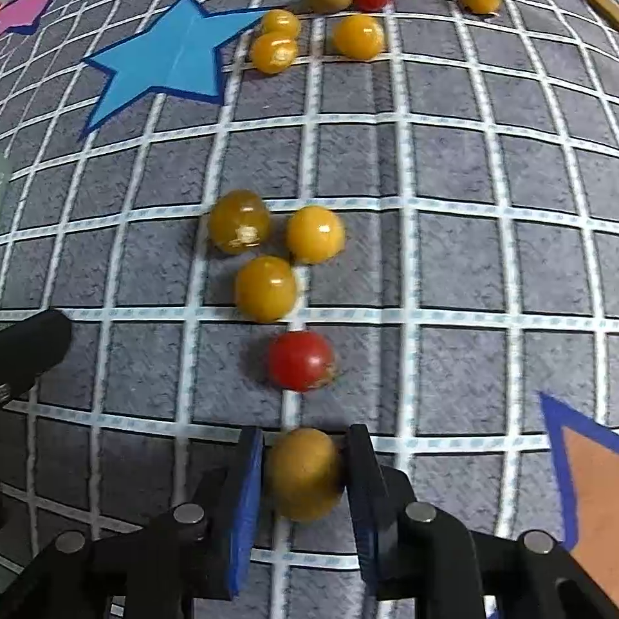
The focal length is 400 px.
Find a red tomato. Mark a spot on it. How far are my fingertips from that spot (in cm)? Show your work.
Where the fingertips would meet: at (305, 447), depth ≈ 12.9 cm
Red tomato: at (300, 360), depth ≈ 11.6 cm
Forward = object depth - fingertip depth = 11.6 - 12.9 = -1.3 cm
Right of the fingertips ≈ -0.2 cm
Down from the fingertips ≈ -3.0 cm
Distance = √(forward² + right² + down²) = √((-1.3)² + (-0.2)² + (-3.0)²) = 3.3 cm
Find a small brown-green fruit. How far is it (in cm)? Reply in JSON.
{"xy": [304, 474], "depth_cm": 10.4}
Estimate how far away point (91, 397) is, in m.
0.133
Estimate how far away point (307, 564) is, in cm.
11.3
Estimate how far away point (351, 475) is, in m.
0.096
